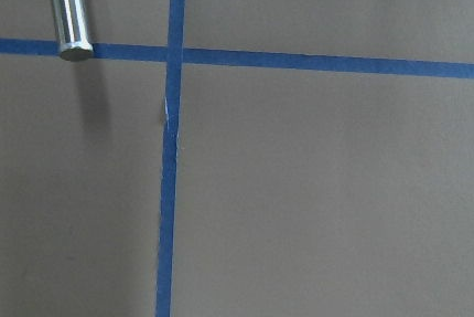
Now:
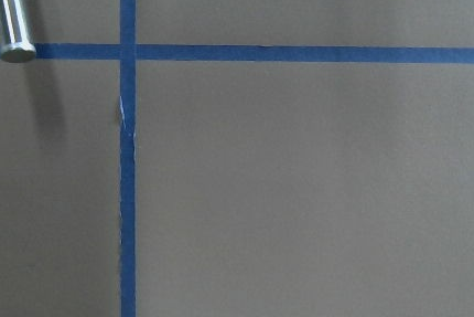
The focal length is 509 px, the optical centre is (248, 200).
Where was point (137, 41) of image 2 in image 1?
[184, 44]
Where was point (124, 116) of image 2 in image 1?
[168, 117]
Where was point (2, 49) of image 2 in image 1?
[62, 47]
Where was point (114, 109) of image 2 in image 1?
[159, 110]
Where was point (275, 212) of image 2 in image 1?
[310, 217]
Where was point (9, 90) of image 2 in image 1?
[57, 86]
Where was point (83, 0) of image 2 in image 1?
[133, 3]
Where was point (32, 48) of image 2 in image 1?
[90, 47]
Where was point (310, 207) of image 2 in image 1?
[345, 213]
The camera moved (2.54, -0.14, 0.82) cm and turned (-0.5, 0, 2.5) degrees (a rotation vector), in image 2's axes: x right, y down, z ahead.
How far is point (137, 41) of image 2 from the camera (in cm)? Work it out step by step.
Match in image 1: (184, 44)
Lens distortion: small
Without the rotation = (184, 44) rotated by (0.5, 0, -2.5) degrees = (177, 42)
Parallax in x = 177 − 137 = 40 px
Pixels from centre = 177 − 248 = -71 px
Depth = (focal length × move right − pixels from centre × move ahead) / parallax = (509 × 2.54 − (-71) × 0.82) / 40 = (1292.86 − (-58.22)) / 40 = 1351.08 / 40 = 33.8 cm
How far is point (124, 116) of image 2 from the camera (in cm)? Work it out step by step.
Match in image 1: (168, 117)
Lens distortion: small
Without the rotation = (168, 117) rotated by (0.5, 0, -2.5) degrees = (164, 116)
Parallax in x = 164 − 124 = 40 px
Pixels from centre = 164 − 248 = -84 px
Depth = (focal length × move right − pixels from centre × move ahead) / parallax = (509 × 2.54 − (-84) × 0.82) / 40 = (1292.86 − (-68.88)) / 40 = 1361.74 / 40 = 34.0 cm
